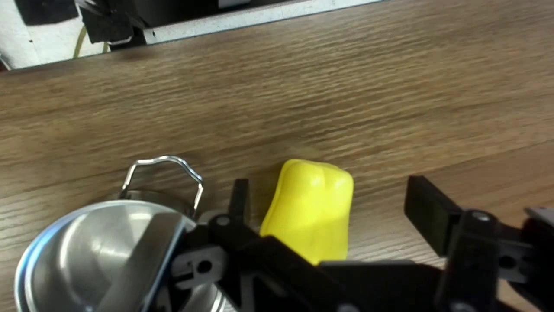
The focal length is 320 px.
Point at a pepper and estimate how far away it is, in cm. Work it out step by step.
Position in the image: (316, 203)
Edges: (273, 196), (348, 223)
Size in the image = sqrt((348 - 273)^2 + (223 - 196)^2) = 80 px
Actual size: about 4.2 cm
Depth = focal length * actual size / size in the image = 320 * 4.2 / 80 = 16.8 cm
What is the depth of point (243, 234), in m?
0.11
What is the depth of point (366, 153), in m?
0.20
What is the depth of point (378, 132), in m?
0.20
